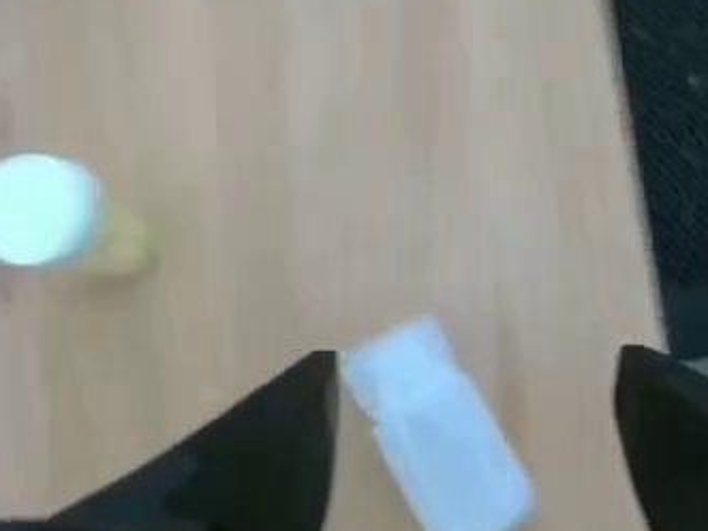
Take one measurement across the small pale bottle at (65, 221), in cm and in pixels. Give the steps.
Real size ≈ 2.4 cm
Endpoints: (59, 266), (73, 164)
Size in the image = √((73 - 59)² + (266 - 164)²) = 103 px
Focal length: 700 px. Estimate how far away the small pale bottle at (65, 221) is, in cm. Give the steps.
Depth = focal length · real size / size in the image = 700 · 2.4 / 103 = 16.3 cm
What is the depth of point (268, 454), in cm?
7.2
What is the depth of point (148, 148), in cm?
22.5
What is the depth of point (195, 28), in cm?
23.2
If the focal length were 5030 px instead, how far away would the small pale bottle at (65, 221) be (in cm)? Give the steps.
Depth = focal length · real size / size in the image = 5030 · 2.4 / 103 = 117.2 cm
